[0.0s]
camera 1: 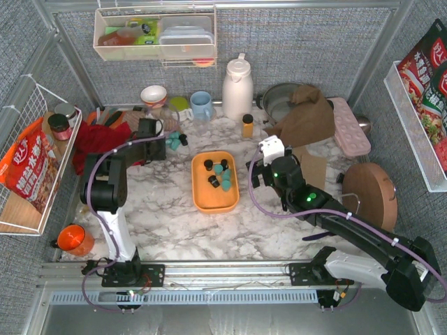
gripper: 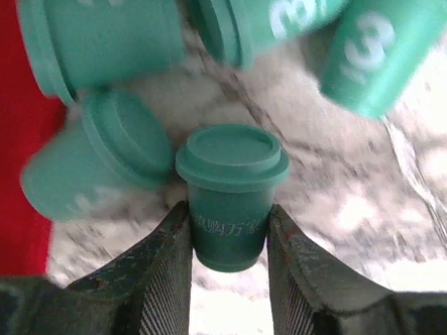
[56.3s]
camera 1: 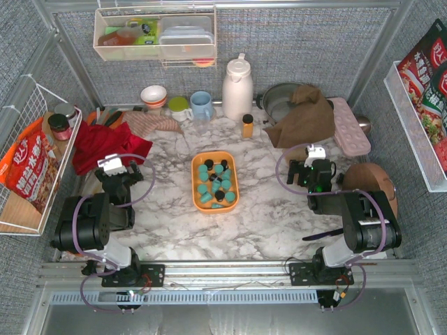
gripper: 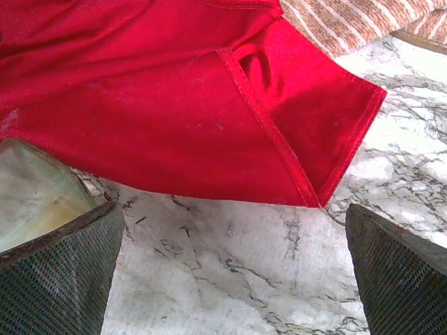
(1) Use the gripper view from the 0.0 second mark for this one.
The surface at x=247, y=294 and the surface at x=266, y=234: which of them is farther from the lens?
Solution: the surface at x=247, y=294
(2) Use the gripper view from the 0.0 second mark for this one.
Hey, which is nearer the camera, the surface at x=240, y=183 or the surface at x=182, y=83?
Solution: the surface at x=240, y=183
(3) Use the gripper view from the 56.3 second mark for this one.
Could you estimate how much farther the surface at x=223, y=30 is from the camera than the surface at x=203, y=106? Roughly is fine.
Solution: about 7cm
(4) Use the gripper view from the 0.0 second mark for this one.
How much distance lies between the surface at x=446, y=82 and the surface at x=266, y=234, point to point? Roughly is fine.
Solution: about 9cm
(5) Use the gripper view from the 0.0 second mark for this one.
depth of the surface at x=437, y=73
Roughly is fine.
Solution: about 14cm
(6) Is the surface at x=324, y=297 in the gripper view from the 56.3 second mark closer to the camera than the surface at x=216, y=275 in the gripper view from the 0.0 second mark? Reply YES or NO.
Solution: NO
